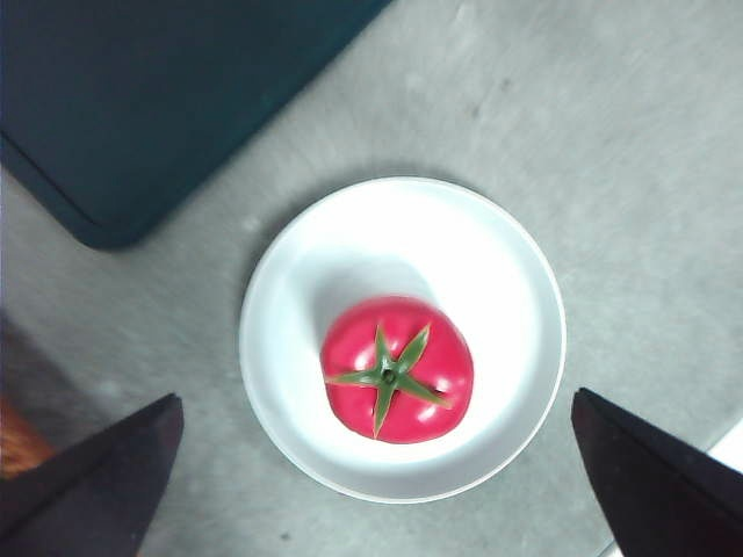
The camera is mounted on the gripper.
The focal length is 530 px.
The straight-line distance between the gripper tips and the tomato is 12.8 centimetres.
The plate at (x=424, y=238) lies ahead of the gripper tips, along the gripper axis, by 19.0 centimetres.
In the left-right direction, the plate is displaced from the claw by 2.5 centimetres to the right.
